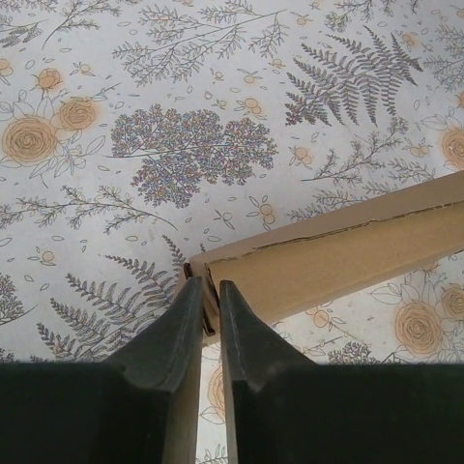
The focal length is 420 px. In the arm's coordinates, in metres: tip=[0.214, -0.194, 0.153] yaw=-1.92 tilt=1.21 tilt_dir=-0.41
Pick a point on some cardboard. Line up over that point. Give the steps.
Cardboard: at (301, 265)
Spot straight below the gripper: (210, 293)
Error right in the image ≈ 0.037 m
Error up in the image ≈ 0.013 m
Image right, in the arm's axes = (cos(yaw), sin(yaw)) = (cos(-1.92), sin(-1.92)) = (-0.342, -0.940)
Image up, in the arm's axes = (-sin(yaw), cos(yaw)) = (0.940, -0.342)
Move = error right × image right + error up × image up = 0.037 × (-0.342, -0.940) + 0.013 × (0.940, -0.342) = (0.000, -0.039) m
Goal = tip + move = (0.214, -0.194) + (0.000, -0.039) = (0.214, -0.233) m
Distance to move = √(0.000² + (-0.039)²) = 0.039 m
Lined up to begin with (within 0.02 m)? 0.039 ≥ 0.02, so no
